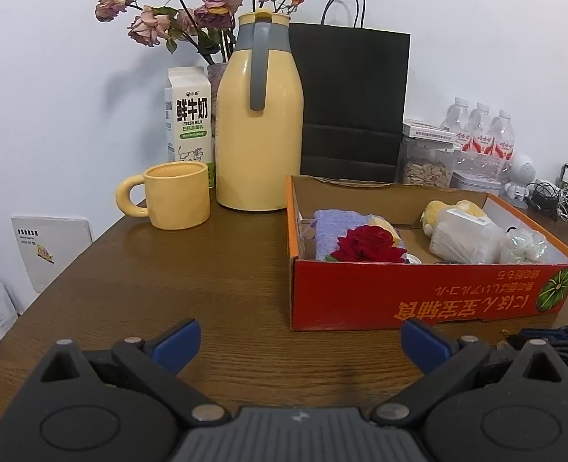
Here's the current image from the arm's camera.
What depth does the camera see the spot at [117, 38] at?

23.7 in

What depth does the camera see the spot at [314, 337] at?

9.8 in

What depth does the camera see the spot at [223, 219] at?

18.1 in

